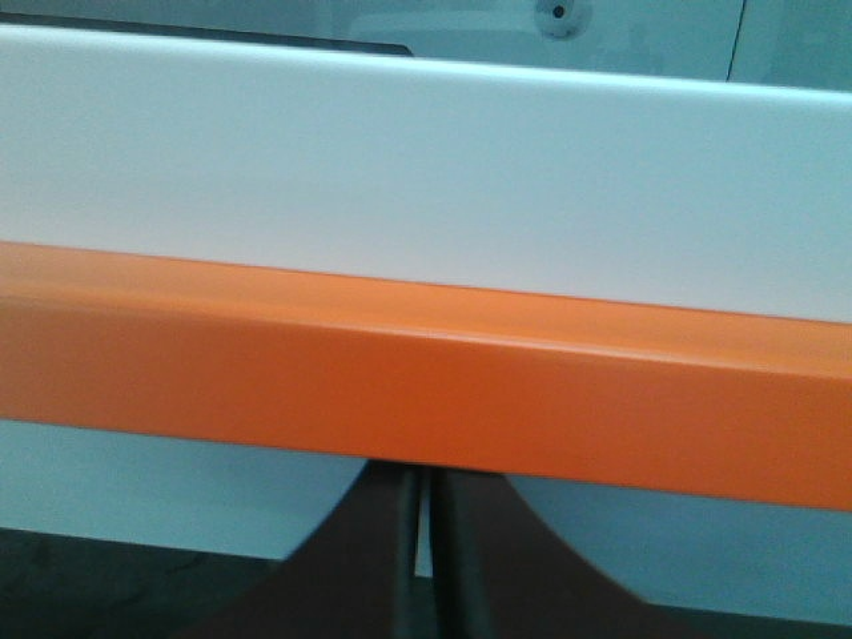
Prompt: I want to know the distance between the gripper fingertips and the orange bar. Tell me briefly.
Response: 5cm in a straight line.

